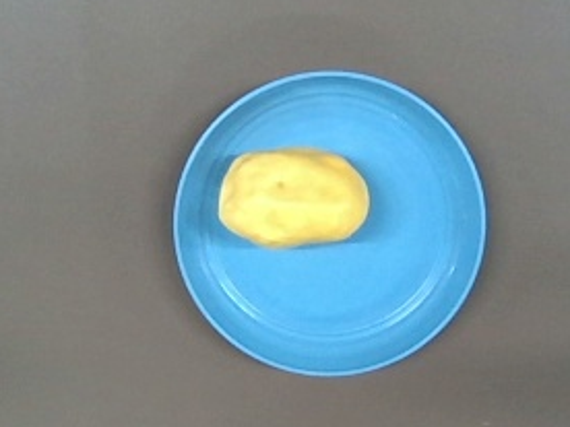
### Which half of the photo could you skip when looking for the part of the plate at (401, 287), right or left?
Left.

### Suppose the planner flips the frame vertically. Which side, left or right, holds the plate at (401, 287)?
Right.

